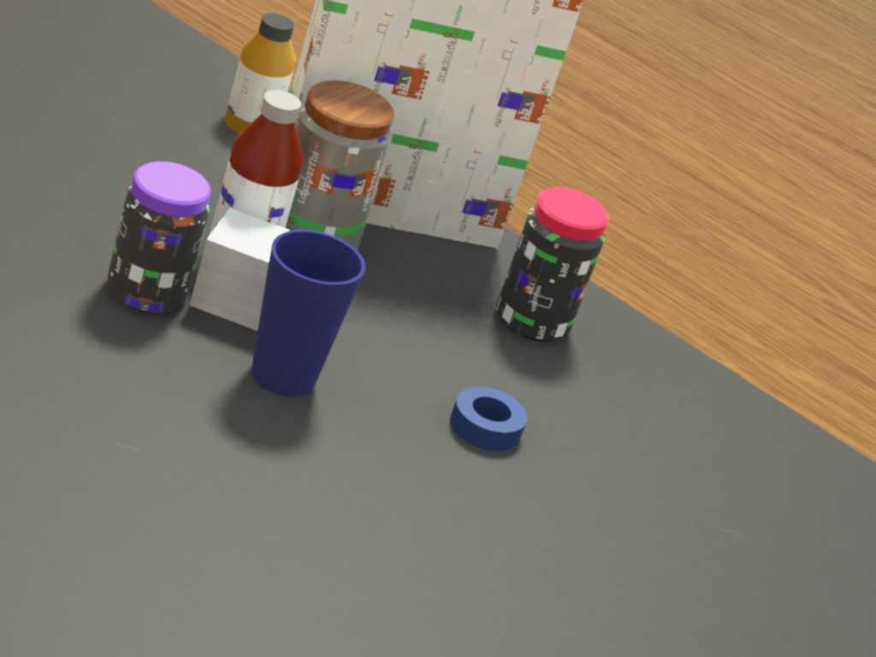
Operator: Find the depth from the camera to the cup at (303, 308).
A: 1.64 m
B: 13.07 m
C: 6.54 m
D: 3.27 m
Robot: A: 1.64 m
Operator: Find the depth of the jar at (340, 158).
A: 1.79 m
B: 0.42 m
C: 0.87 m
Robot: A: 1.79 m
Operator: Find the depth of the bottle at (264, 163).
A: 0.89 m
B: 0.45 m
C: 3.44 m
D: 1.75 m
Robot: D: 1.75 m
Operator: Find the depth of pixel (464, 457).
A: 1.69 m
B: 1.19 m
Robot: A: 1.69 m
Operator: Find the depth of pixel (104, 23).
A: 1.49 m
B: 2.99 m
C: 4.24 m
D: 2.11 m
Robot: D: 2.11 m
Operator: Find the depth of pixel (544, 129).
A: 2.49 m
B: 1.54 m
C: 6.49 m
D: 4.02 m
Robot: D: 4.02 m
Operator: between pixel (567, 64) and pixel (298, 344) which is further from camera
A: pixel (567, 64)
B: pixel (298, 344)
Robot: A: pixel (567, 64)
